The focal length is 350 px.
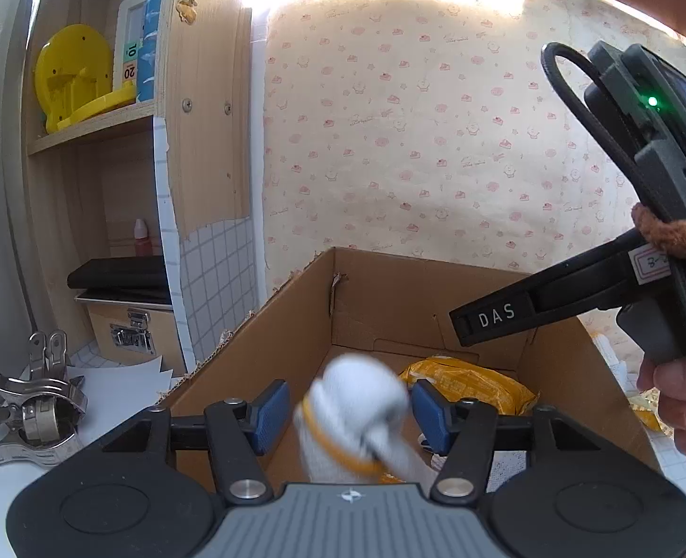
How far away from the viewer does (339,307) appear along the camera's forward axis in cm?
37.5

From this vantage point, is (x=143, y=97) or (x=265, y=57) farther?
(x=265, y=57)

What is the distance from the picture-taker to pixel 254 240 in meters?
0.370

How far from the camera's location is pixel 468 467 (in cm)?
6.3

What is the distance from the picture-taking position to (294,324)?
0.273 metres

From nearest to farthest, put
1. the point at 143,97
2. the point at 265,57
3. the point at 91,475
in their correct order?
the point at 91,475, the point at 143,97, the point at 265,57

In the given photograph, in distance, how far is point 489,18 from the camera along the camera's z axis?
0.241m

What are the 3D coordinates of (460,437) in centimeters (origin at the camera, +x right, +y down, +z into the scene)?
(2.9, 3.8, 7.6)

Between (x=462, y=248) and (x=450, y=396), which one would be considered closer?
(x=450, y=396)

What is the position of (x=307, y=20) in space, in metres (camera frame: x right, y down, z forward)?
(-0.036, -0.251, 0.272)

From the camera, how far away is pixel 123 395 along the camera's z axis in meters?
0.283

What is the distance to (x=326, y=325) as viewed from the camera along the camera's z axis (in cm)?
35.9

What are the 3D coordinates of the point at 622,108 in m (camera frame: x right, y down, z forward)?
(0.080, -0.051, 0.069)

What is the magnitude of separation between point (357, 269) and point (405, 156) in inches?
4.77

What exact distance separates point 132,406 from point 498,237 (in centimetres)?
38.6

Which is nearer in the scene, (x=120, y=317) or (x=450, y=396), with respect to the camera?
(x=450, y=396)

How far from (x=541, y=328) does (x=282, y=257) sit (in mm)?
277

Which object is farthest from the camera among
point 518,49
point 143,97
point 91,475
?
point 518,49

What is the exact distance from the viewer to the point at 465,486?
5.6 centimetres

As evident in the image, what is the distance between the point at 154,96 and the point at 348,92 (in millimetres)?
174

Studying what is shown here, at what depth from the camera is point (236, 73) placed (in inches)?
10.89

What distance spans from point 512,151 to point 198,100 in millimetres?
272

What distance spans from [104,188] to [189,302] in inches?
9.41
